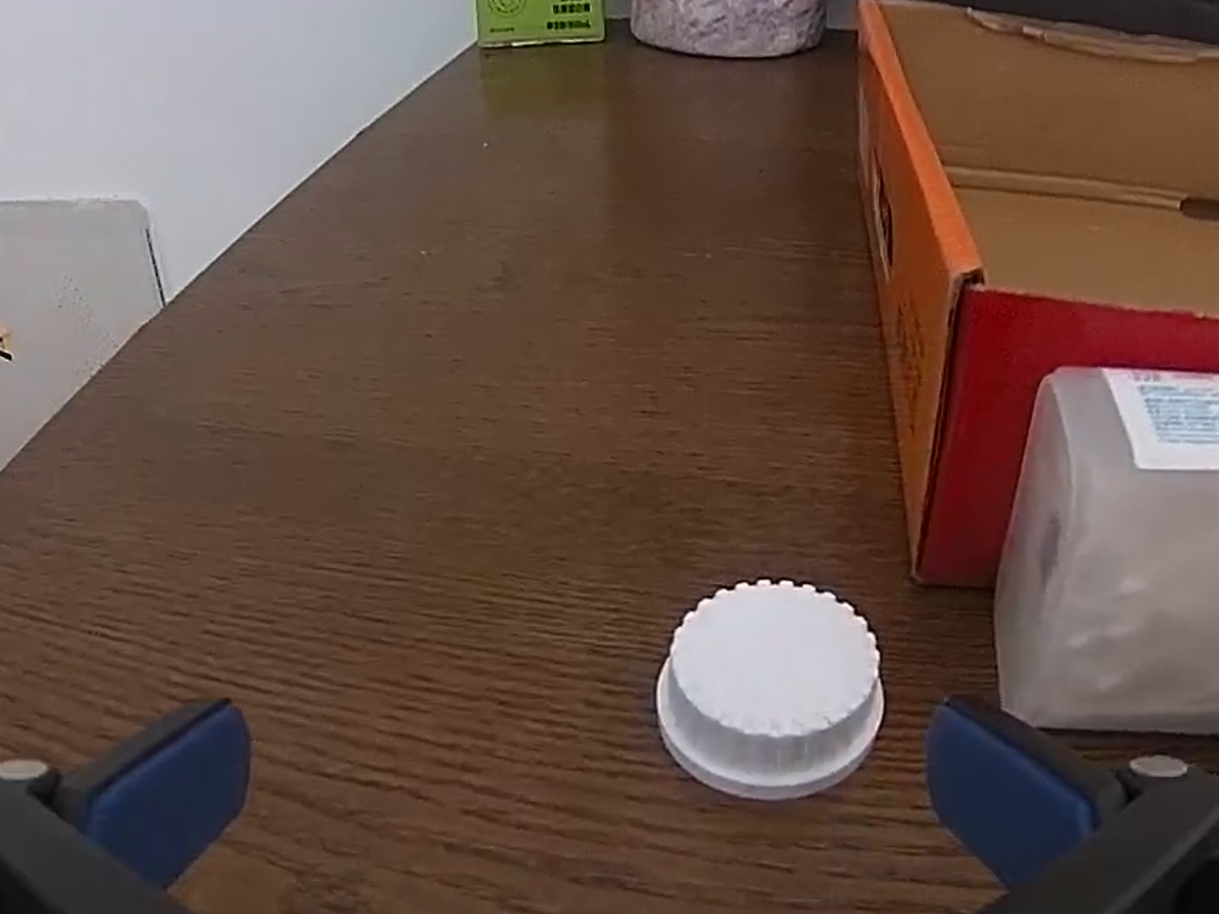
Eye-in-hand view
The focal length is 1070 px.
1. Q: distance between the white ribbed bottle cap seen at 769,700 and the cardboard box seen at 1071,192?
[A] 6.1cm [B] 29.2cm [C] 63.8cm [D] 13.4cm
[B]
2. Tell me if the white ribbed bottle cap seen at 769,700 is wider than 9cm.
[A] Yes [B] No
[B]
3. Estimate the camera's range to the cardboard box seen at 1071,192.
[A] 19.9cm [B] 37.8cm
[B]
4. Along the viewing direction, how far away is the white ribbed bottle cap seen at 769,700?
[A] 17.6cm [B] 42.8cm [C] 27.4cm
[A]
